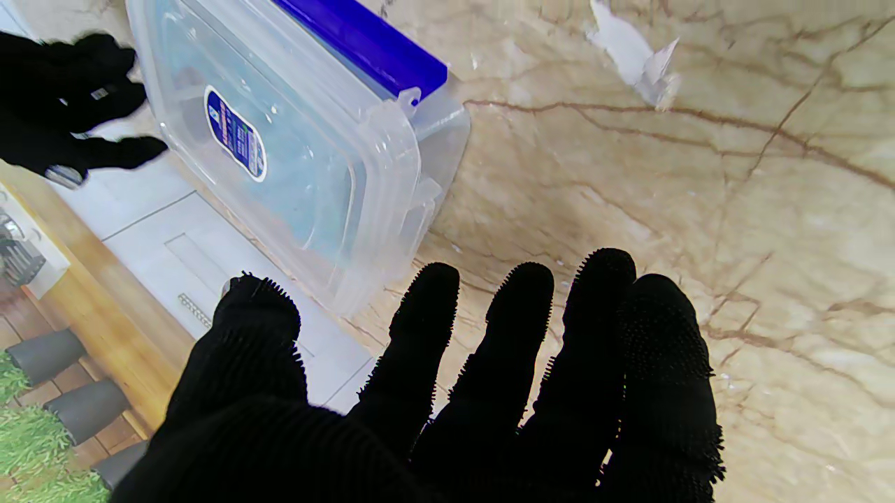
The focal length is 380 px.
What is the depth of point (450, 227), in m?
0.259
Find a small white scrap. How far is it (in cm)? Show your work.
Location: (641, 65)
Edges: (588, 34), (680, 80)
Size in the image = √((680 - 588)² + (80 - 34)²) = 103 px
Physical size ≈ 4.0 cm
Depth = focal length · physical size / size in the image = 380 · 4.0 / 103 = 14.8 cm
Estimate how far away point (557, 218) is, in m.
0.204
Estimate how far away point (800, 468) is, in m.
0.190
